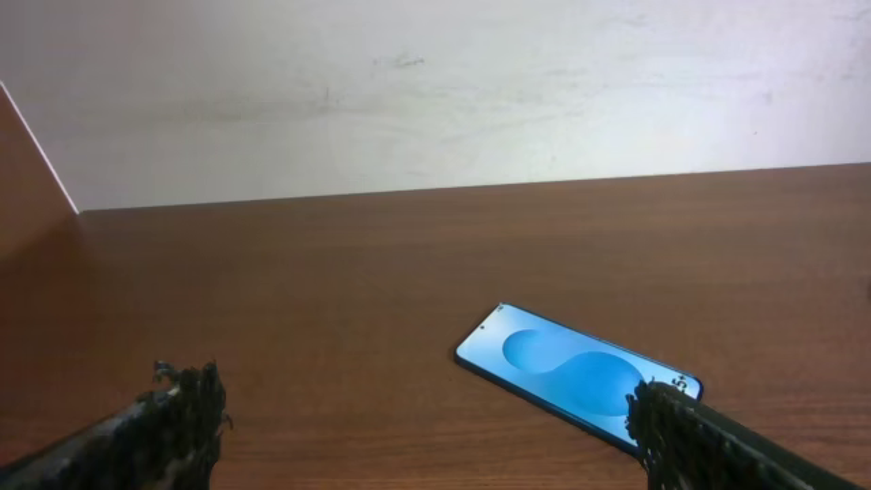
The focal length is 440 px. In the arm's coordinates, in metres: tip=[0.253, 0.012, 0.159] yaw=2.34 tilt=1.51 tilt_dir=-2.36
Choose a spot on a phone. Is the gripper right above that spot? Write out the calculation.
Phone: at (569, 372)
Spot straight below the gripper: below the image
Offset right in the image ≈ 0.081 m
Offset up in the image ≈ 0.168 m
Image right, in the arm's axes = (cos(yaw), sin(yaw)) = (cos(2.34), sin(2.34)) = (-0.696, 0.718)
Image up, in the arm's axes = (-sin(yaw), cos(yaw)) = (-0.718, -0.696)
Move = offset right × image right + offset up × image up = 0.081 × (-0.696, 0.718) + 0.168 × (-0.718, -0.696) = (-0.177, -0.059) m
Target = tip + move = (0.253, 0.012) + (-0.177, -0.059) = (0.076, -0.047) m
Distance to move = √((-0.177)² + (-0.059)²) = 0.187 m
Lined up (within 0.02 m)? 0.187 ≥ 0.02, so no
